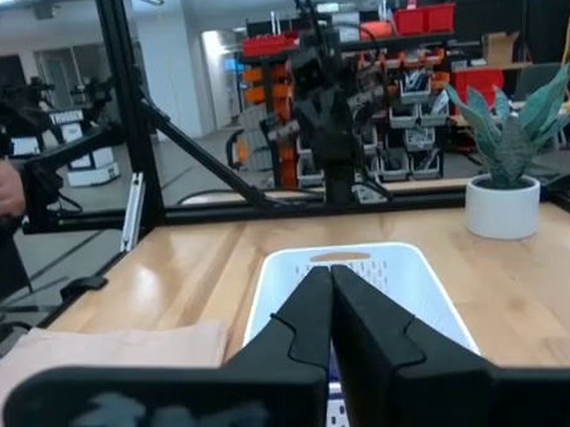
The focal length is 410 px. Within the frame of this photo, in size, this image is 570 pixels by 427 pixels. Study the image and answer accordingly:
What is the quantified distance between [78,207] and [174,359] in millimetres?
606

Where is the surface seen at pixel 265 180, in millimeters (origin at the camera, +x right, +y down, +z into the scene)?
(-162, -273, 3394)

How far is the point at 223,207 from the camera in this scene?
0.84 meters

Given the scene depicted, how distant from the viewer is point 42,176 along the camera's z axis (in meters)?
0.81

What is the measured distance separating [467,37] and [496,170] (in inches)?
178.76

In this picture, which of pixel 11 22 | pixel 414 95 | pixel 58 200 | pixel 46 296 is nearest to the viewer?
pixel 58 200

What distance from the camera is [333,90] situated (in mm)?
554

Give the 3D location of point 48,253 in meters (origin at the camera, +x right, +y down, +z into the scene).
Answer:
(-1.892, 0.322, 3.258)

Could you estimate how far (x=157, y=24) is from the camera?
500.4 cm

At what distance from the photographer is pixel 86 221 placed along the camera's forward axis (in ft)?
2.78

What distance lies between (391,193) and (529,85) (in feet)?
11.48

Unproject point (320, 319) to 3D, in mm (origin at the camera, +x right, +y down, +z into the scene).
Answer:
(6, 19, 73)

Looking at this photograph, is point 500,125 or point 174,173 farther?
point 174,173

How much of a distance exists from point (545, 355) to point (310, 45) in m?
0.47

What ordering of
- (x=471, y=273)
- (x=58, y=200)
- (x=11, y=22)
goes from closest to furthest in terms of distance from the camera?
(x=471, y=273), (x=58, y=200), (x=11, y=22)

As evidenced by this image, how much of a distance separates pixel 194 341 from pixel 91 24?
5.23 m

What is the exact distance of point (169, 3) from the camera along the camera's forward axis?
4936 mm

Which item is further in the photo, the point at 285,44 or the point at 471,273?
the point at 285,44

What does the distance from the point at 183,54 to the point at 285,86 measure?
272.6 centimetres

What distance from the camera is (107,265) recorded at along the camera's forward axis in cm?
66.2

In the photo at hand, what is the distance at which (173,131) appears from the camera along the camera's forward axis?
760mm

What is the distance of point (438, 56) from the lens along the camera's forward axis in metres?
2.34
